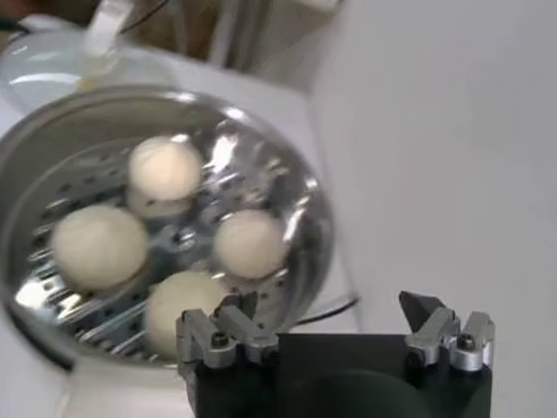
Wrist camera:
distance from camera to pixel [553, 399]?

approximately 10.9 in

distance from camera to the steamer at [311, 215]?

approximately 17.3 in

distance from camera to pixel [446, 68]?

approximately 18.8 in

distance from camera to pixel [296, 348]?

approximately 6.1 in

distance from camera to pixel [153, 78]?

approximately 27.8 in

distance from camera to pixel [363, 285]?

approximately 23.3 in

